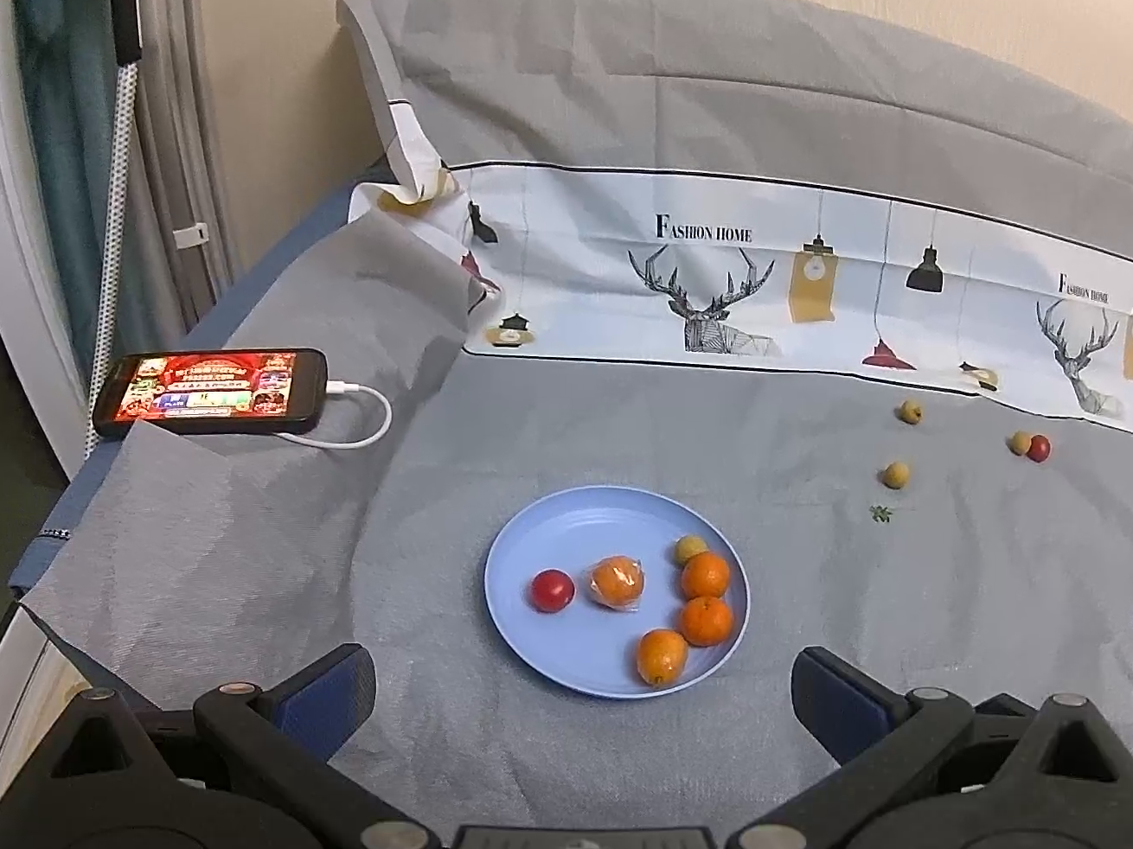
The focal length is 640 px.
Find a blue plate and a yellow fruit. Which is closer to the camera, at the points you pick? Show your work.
Blue plate: pixel (584, 645), depth ~ 45.3 cm
Yellow fruit: pixel (689, 544), depth ~ 50.8 cm
Comparison: 45.3 < 50.8
Closer: blue plate
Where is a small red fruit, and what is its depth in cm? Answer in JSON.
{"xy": [550, 590], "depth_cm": 46.1}
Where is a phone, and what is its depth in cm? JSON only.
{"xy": [184, 392], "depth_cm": 35.8}
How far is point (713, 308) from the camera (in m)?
0.79
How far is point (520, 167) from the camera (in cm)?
69.7
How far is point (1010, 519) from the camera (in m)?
0.57
